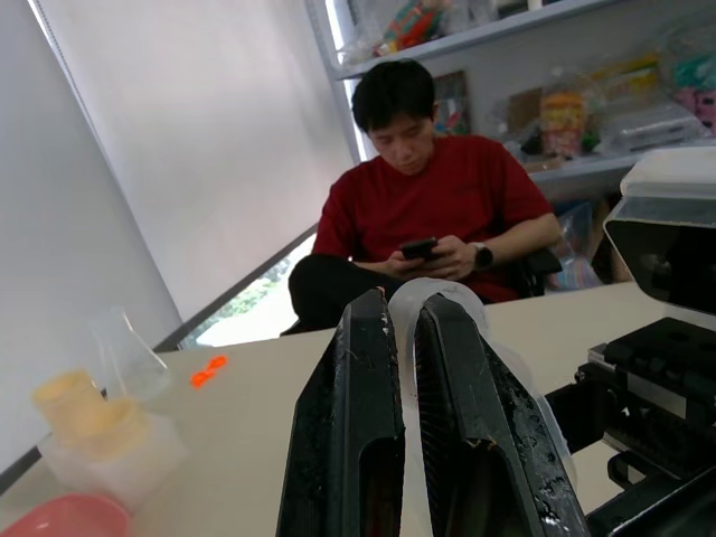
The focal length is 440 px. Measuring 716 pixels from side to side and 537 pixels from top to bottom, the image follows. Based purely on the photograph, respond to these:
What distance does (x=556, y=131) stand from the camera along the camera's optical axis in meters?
1.507

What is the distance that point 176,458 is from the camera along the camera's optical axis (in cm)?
43.8

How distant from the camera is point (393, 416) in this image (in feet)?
0.202

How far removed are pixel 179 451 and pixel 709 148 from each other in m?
0.477

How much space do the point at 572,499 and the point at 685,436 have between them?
0.320 ft

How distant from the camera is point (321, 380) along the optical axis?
0.073 meters

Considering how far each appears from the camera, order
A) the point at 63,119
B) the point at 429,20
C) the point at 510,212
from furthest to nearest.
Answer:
the point at 429,20 → the point at 510,212 → the point at 63,119

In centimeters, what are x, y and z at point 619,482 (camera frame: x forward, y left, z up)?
(15.0, -9.0, -7.3)

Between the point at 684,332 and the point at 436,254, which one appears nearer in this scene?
the point at 684,332

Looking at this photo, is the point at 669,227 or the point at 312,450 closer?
the point at 312,450

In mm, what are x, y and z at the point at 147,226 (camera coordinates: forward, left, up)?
(946, 453, 95)

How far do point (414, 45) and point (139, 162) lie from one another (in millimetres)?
957

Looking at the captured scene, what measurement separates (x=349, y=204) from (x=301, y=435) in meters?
1.109

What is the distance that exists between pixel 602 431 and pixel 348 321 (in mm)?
120

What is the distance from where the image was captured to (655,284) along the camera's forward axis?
5.31 inches

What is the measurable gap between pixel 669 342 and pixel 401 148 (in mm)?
946

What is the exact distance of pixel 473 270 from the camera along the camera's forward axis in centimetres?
94.3

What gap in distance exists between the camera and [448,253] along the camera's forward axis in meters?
0.878

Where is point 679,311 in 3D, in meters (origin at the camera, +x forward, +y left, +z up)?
(0.150, -0.111, -0.014)

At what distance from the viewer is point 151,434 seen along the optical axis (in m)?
0.422

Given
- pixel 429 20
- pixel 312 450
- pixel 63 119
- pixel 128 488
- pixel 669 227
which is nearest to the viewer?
pixel 312 450

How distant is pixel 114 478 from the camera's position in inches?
15.21

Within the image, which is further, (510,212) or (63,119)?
(510,212)
